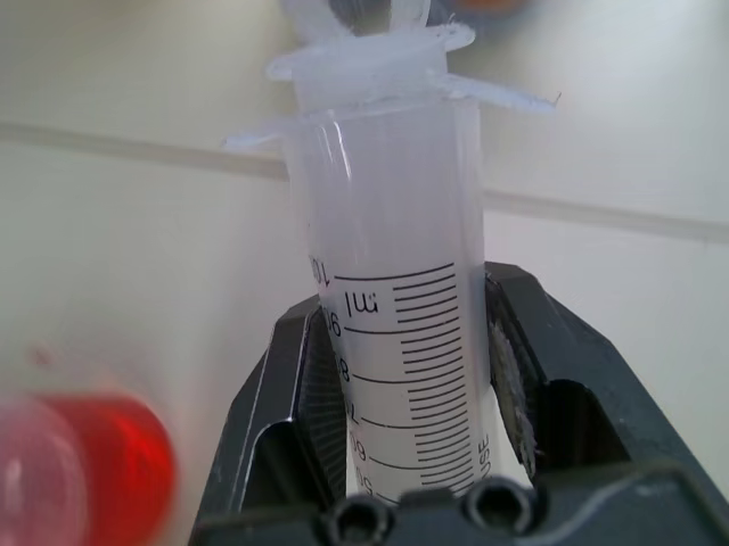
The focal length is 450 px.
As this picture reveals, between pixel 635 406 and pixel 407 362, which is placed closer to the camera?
pixel 635 406

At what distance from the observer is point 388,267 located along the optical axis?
0.241ft

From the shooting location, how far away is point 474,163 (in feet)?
0.252

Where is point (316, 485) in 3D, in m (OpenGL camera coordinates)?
(-0.006, -0.031, -0.065)

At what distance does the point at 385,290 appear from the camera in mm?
74

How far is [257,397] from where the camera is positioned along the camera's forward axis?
0.213ft

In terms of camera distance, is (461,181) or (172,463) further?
(172,463)

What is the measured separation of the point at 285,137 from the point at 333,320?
0.033 metres

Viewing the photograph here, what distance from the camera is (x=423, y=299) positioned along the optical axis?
75 millimetres

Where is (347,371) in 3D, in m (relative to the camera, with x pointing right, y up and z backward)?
(-0.002, -0.019, -0.084)

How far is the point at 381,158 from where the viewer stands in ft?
0.230

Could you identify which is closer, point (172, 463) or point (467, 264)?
point (467, 264)

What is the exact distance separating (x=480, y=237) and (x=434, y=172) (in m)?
0.016

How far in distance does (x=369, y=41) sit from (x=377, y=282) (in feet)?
0.124

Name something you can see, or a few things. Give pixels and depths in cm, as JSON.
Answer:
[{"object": "syringe", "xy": [393, 286], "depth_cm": 7.4}]

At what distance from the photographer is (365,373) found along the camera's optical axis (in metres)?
0.082

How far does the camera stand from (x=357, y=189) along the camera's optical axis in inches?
2.82
